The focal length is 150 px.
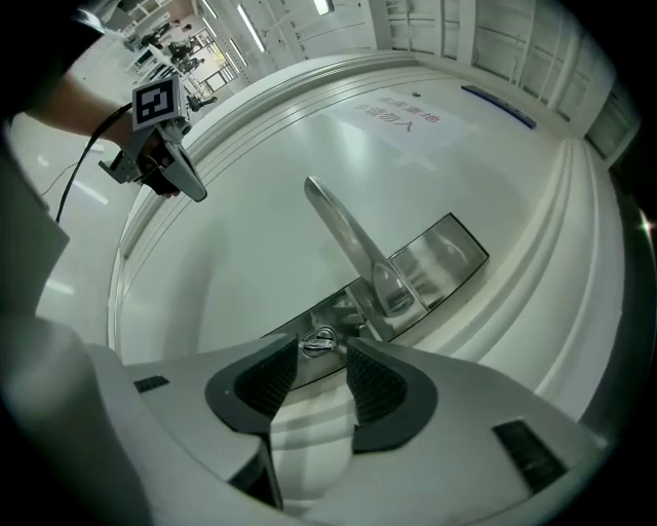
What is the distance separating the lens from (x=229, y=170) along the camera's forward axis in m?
0.330

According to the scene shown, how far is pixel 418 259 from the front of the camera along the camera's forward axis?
5.92 inches

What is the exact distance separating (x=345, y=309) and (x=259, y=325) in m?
0.110

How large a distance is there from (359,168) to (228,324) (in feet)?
0.980

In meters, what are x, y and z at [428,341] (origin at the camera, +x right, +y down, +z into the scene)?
(0.094, 0.074, 0.119)

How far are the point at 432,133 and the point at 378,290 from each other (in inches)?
13.08

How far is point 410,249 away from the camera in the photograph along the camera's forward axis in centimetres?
15.7

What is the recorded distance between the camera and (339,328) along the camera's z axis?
0.470 feet

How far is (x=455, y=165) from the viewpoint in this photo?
0.177m

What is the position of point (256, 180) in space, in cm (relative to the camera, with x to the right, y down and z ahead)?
(-14.3, -16.3, 27.5)

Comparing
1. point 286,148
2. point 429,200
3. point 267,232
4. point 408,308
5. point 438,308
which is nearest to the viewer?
point 408,308

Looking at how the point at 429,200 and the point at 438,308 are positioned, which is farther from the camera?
the point at 429,200

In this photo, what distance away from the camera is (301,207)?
218 mm

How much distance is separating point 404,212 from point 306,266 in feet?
0.455

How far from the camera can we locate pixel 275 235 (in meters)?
0.213

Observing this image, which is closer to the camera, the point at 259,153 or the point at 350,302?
the point at 350,302

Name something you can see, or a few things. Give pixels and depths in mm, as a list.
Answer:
- key (317, 341): 144 mm
- lever handle (344, 231): 109 mm
- metal lock plate (443, 256): 143 mm

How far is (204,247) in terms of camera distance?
0.831ft
